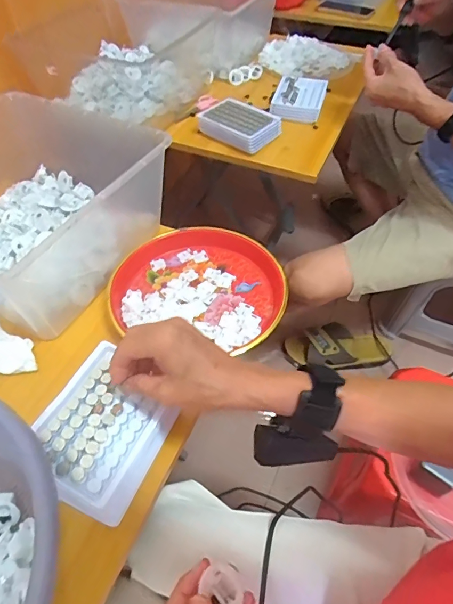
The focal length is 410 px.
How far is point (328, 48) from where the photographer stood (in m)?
0.97

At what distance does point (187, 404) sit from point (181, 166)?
31.73 inches

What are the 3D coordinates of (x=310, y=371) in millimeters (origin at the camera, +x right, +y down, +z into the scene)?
(71, 59, 344)

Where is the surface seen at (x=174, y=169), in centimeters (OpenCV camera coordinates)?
(-12.8, -32.6, 100.5)

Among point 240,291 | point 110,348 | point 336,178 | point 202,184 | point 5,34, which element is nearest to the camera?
point 110,348

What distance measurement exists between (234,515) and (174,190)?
802mm

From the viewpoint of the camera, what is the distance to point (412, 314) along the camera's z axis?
3.315 ft

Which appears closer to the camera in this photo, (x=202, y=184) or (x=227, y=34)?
(x=227, y=34)

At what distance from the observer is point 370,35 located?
3.828 feet

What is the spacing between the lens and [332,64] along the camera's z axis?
95.9cm

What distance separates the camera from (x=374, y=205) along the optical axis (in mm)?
1121

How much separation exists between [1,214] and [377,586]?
0.64 m

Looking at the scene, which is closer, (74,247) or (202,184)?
(74,247)

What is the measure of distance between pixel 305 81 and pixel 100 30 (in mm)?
454

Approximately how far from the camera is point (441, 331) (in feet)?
3.29

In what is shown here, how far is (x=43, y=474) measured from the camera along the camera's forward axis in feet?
0.97

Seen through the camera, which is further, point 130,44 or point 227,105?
point 130,44

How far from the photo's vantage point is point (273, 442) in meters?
0.35

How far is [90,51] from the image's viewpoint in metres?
0.87

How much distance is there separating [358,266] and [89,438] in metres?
0.55

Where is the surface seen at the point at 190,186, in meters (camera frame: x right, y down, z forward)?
(-0.091, -0.293, 1.039)

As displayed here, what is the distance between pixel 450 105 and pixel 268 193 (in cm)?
70.4

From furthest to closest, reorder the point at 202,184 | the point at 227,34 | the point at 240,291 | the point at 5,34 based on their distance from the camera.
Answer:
the point at 202,184 > the point at 227,34 > the point at 5,34 > the point at 240,291
